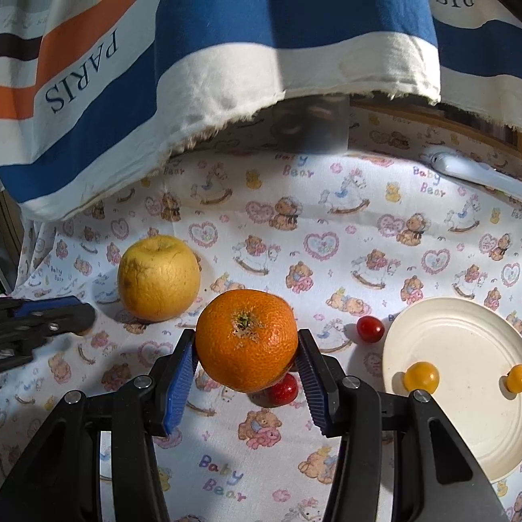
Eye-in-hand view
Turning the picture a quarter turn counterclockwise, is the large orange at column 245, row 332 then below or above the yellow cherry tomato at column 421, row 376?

Below

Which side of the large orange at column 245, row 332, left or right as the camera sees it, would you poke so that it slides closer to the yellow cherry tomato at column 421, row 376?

Left

